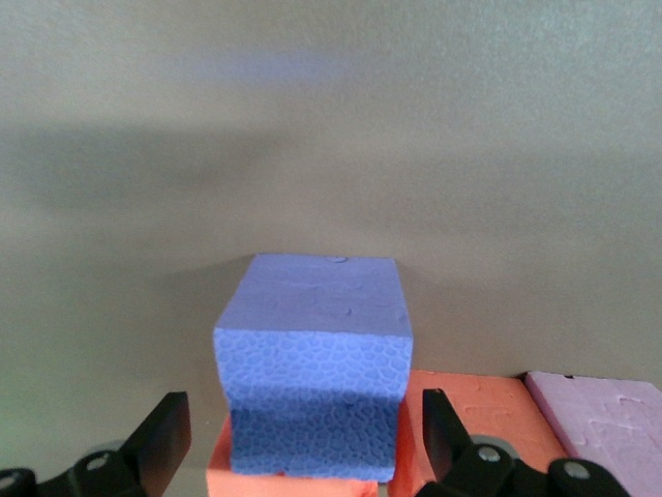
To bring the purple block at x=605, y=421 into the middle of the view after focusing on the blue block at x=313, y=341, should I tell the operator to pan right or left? right
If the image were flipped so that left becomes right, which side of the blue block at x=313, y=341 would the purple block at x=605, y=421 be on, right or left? left
